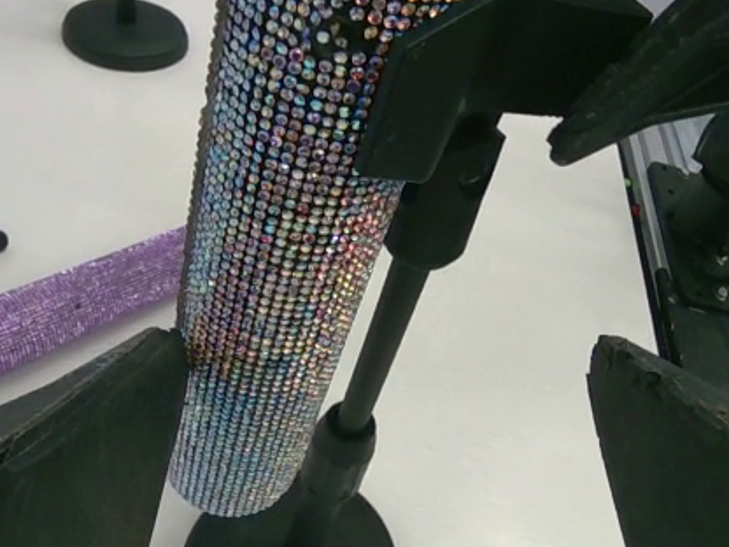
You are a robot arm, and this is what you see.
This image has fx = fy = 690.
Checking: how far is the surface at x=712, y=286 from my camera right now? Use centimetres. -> Close to 57.5 centimetres.
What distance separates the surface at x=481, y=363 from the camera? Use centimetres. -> Maybe 47.3 centimetres.
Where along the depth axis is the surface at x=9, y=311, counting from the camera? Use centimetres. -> Close to 37.4 centimetres.
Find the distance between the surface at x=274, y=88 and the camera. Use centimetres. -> Roughly 11.6 centimetres.
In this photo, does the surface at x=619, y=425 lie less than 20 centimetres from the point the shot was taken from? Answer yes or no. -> Yes
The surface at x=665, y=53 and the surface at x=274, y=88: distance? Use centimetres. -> My estimate is 7.2 centimetres.
